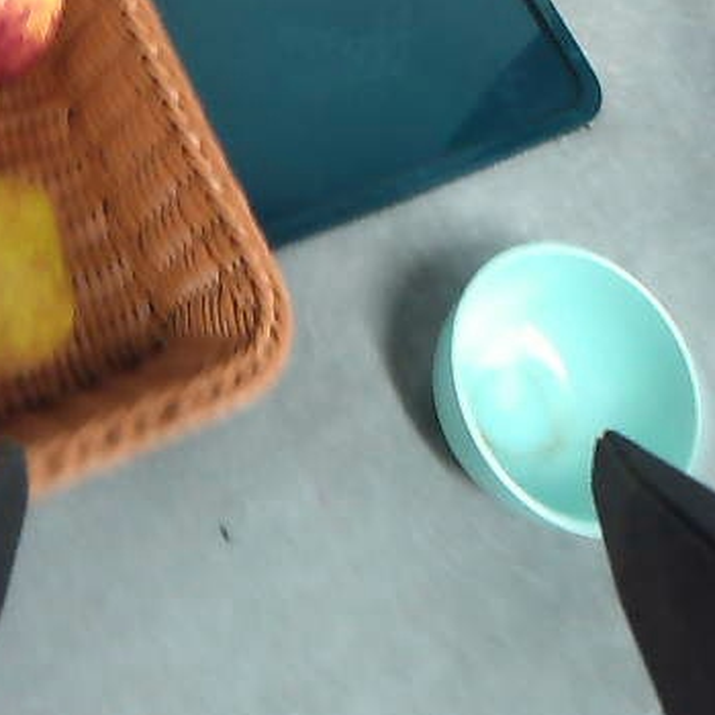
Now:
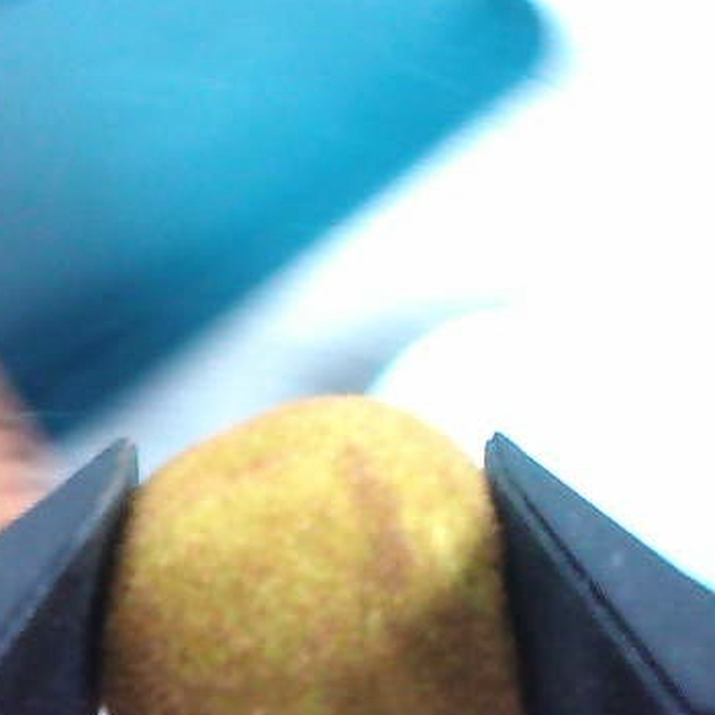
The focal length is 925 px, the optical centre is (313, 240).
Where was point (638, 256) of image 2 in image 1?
[622, 250]
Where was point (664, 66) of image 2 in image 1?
[660, 131]
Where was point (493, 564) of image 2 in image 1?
on the gripper
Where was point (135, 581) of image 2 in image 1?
moved
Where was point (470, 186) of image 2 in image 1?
[518, 172]
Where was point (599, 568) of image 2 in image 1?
on the gripper
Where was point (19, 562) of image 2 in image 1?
on the gripper
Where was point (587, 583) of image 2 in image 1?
on the gripper
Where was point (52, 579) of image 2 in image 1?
on the gripper
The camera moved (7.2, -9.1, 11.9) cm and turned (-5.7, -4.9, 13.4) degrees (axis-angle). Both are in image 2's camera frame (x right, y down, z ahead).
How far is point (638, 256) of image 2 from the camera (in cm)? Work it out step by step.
Same point in image 1: (622, 250)
Lens distortion: small
With the camera's turn undone = (622, 250) rotated by (5.7, 4.9, -13.4) degrees = (698, 73)
Shift in y = 73 - 256 = -183 px
Pixels from centre = 73 - 240 = -167 px
Depth = (focal length * move down - pixels from centre * move ahead) / shift = (925 * (-9.1) - (-167) * 11.9) / (-183) = (-8417.5 - (-1987.3)) / (-183) = -6430.2 / (-183) = 35.1 cm
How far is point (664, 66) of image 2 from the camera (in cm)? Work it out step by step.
Same point in image 1: (660, 131)
Lens distortion: small
With the camera's turn undone = (660, 131) rotated by (5.7, 4.9, -13.4) degrees = (713, -61)
Shift in y = -61 - 66 = -127 px
Pixels from centre = -61 - 240 = -301 px
Depth = (focal length * move down - pixels from centre * move ahead) / shift = (925 * (-9.1) - (-301) * 11.9) / (-127) = (-8417.5 - (-3581.9)) / (-127) = -4835.6 / (-127) = 38.1 cm
